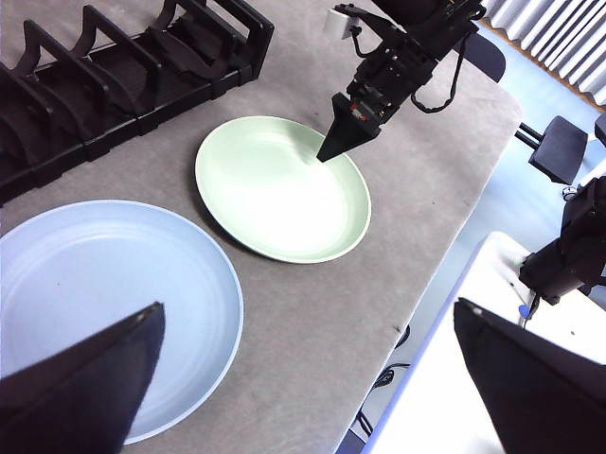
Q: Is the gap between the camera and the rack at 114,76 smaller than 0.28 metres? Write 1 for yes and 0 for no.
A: 0
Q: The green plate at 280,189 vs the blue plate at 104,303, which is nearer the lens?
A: That would be the blue plate.
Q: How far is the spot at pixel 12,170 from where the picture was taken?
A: The depth is 0.362 metres.
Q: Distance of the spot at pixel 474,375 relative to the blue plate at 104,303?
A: About 0.314 metres, straight-line.
